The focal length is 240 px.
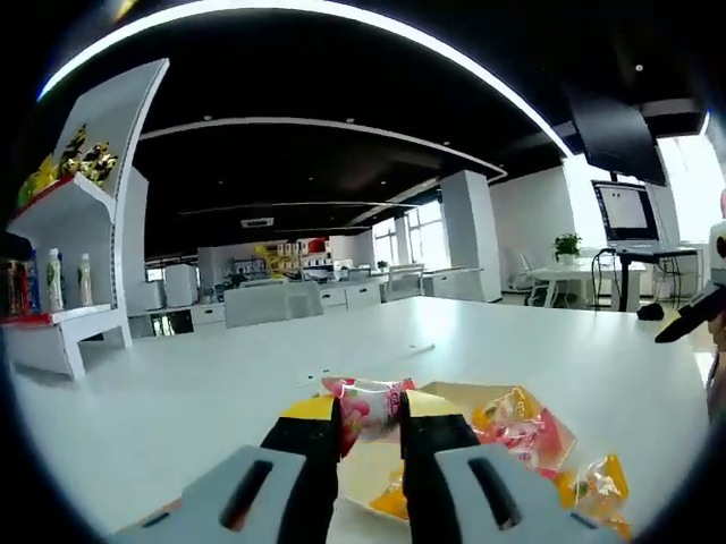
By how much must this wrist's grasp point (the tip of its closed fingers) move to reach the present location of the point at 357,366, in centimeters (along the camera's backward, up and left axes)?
(-30.9, -12.2, 2.1)

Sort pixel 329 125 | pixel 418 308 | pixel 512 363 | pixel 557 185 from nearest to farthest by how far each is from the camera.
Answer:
pixel 512 363
pixel 418 308
pixel 329 125
pixel 557 185

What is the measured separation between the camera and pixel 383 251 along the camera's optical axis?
5.706m

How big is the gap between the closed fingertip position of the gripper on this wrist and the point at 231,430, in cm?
24.8

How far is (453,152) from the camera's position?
3319 millimetres

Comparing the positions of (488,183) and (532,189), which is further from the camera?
(488,183)

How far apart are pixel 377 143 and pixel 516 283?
8.894ft

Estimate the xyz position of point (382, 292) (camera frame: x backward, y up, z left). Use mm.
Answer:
(-2763, -194, -145)

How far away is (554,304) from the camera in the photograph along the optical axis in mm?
1704

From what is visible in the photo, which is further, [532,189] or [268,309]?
[532,189]

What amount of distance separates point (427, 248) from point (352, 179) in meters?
2.316

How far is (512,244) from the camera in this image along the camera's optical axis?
428.2 cm

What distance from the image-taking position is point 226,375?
392mm

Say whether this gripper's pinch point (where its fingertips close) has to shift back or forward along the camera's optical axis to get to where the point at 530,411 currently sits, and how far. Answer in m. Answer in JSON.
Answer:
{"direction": "forward", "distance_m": 0.044}

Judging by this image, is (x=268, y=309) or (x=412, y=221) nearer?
(x=268, y=309)

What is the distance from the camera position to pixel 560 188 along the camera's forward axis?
10.481ft

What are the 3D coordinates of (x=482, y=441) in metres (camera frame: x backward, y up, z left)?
(-0.149, -0.138, -0.094)

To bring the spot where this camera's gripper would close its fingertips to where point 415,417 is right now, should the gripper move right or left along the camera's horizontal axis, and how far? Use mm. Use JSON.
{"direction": "right", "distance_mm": 19}

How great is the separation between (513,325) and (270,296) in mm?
923

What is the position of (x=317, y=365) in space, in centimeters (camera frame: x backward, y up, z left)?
(-45.3, -18.1, 10.8)

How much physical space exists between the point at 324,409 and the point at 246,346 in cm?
62.9

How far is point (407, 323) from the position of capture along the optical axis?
0.723 m

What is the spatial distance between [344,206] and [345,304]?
12.091 ft

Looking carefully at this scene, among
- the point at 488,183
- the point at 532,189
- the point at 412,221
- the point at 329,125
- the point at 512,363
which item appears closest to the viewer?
the point at 512,363

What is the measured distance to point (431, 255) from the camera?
5304mm

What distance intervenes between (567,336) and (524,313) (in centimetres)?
24.6

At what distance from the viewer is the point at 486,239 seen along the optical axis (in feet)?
12.701
